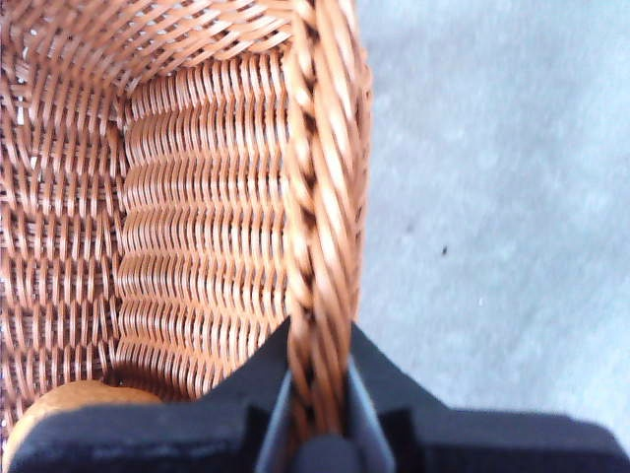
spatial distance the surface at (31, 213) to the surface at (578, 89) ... 11.8 inches
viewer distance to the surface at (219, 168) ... 8.5 inches
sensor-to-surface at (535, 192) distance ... 9.9 inches
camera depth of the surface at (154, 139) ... 9.5 inches
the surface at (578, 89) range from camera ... 9.9 inches
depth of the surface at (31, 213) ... 8.8 inches
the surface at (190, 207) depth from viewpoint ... 8.8 inches
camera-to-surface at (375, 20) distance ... 11.2 inches
